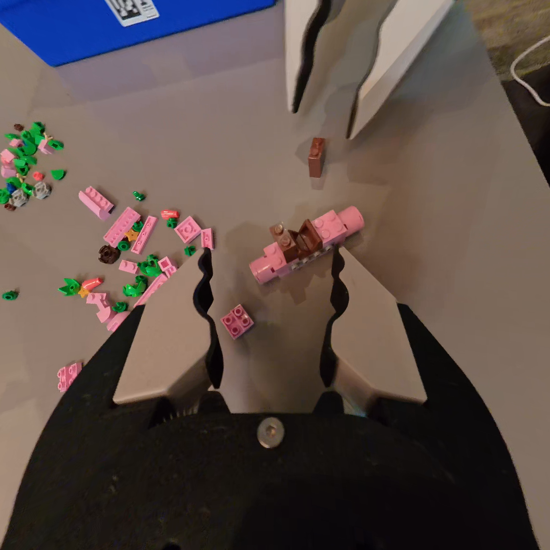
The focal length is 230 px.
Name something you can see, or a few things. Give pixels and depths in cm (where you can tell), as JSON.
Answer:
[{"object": "white cable", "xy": [512, 69]}, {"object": "loose pink square plate", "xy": [237, 321], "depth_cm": 14.9}, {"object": "small brown brick", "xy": [316, 157], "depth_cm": 15.1}, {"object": "blue bin", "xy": [89, 27], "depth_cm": 22.9}, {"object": "grey table", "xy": [208, 134], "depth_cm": 19.7}]

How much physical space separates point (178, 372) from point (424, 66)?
0.25 m

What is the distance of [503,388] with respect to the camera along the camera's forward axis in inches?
4.61

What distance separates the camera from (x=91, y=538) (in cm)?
3.7

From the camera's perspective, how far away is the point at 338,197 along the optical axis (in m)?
0.16

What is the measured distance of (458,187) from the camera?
0.477ft

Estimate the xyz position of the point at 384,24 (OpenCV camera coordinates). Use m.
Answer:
(0.050, -0.116, 0.106)

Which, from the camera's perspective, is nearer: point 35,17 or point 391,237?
point 391,237

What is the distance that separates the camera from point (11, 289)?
0.20 meters

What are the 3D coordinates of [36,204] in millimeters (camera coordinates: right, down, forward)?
(-225, -67, 218)

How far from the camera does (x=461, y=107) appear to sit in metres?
0.16

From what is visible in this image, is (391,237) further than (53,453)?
Yes

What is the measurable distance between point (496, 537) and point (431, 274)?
0.12 m

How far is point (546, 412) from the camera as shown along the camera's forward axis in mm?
112

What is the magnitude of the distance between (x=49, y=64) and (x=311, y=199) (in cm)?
35.2

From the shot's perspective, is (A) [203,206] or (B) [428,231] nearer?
(B) [428,231]

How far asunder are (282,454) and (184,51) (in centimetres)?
32.8

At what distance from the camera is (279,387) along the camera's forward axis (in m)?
0.14
